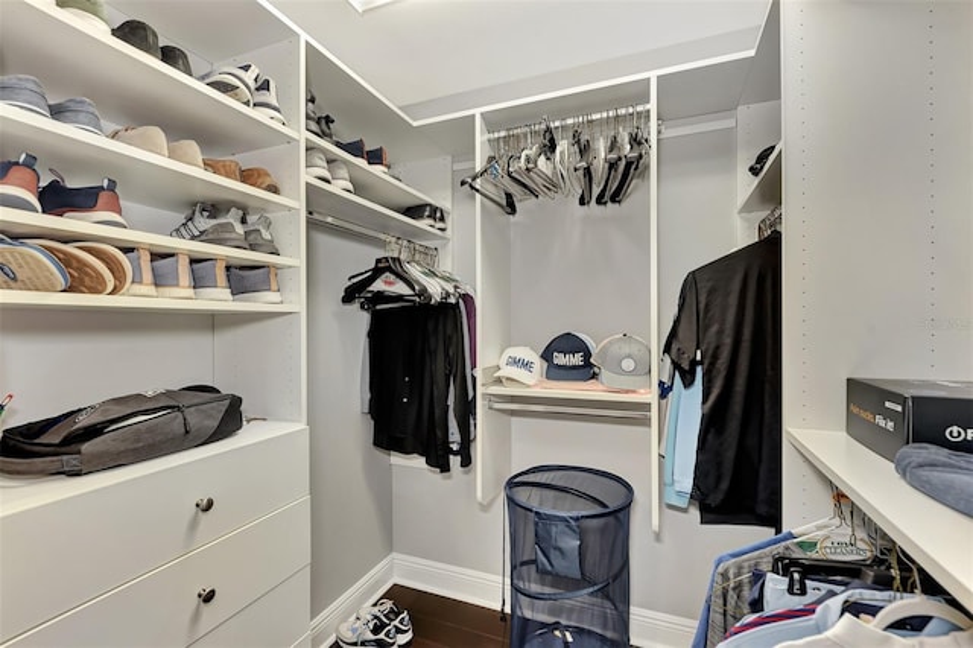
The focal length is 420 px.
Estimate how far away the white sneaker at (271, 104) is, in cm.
125.4
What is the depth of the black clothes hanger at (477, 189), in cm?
192.9
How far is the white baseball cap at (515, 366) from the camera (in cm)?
181.8
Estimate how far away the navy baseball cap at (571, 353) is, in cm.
182.4
